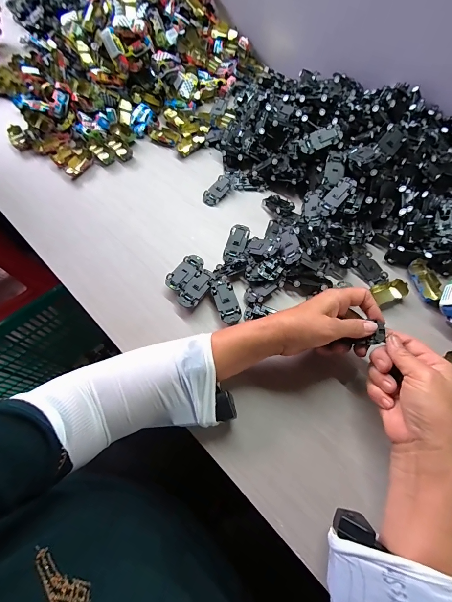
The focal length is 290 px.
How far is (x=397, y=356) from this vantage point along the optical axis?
30.1 cm

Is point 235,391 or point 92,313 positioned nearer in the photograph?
point 235,391

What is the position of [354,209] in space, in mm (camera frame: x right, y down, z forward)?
(189, -135, 427)

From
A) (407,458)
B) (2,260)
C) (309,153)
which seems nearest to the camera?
(407,458)

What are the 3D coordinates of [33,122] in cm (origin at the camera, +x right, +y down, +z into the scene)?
(-38.1, -35.4, 57.4)

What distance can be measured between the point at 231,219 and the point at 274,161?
0.385ft

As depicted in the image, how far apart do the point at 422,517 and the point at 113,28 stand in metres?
0.823

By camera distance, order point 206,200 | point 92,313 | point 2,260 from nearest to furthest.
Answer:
1. point 92,313
2. point 206,200
3. point 2,260

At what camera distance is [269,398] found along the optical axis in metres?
0.353

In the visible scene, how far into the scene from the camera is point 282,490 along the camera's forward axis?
31.5cm

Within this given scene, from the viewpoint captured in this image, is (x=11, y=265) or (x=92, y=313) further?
(x=11, y=265)

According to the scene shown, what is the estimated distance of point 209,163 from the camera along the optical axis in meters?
0.546

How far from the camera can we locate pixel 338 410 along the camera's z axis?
1.119 feet

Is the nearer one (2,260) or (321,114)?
(321,114)

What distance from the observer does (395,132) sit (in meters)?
0.427

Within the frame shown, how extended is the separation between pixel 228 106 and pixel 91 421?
62.6cm

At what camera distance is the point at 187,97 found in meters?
0.590

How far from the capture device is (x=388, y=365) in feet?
0.988

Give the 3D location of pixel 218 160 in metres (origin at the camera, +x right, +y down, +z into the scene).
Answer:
(-0.013, -0.267, 0.549)

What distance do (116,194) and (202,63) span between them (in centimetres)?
36.5

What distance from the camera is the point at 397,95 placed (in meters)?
0.461

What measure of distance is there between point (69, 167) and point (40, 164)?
2.64 inches

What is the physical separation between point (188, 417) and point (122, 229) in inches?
12.51
